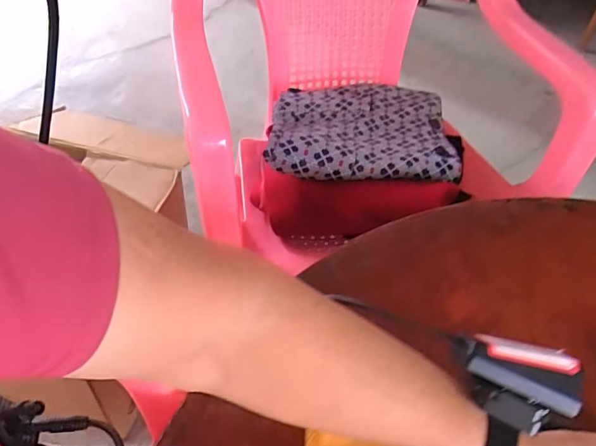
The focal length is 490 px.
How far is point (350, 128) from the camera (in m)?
0.655
